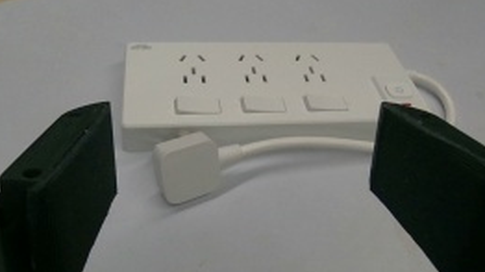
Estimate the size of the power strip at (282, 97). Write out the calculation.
Physical span ≈ 20.7 cm
Edges: (124, 97), (421, 97)
Span in pixels = 421 − 124 = 297 px
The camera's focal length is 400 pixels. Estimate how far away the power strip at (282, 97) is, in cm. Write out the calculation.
Distance = focal length × physical span ÷ span in pixels = 400 × 20.7 ÷ 297 = 27.9 cm
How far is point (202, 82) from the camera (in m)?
0.28
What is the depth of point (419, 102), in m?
0.28
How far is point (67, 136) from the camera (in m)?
0.09
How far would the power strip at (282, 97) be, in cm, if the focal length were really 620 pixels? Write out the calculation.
Distance = focal length × physical span ÷ span in pixels = 620 × 20.7 ÷ 297 = 43.2 cm
